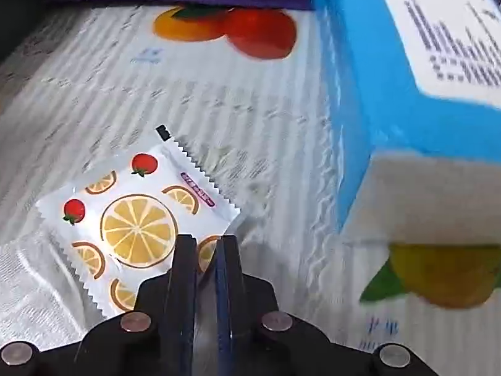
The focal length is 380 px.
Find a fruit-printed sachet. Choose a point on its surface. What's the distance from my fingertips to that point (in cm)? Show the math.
Where the fingertips would meet: pixel (209, 254), depth ≈ 12.9 cm
Fruit-printed sachet: pixel (117, 221), depth ≈ 13.3 cm
Forward = object depth - fingertip depth = 13.3 - 12.9 = 0.4 cm
Right of the fingertips ≈ -3.3 cm
Down from the fingertips ≈ -1.1 cm
Distance = sqrt(forward^2 + right^2 + down^2) = sqrt(0.4^2 + (-3.3)^2 + (-1.1)^2) = 3.5 cm
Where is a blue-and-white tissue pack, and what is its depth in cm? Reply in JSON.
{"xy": [453, 140], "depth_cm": 8.6}
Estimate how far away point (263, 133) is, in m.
0.16
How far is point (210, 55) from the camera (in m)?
0.20
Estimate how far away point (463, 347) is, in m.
0.10
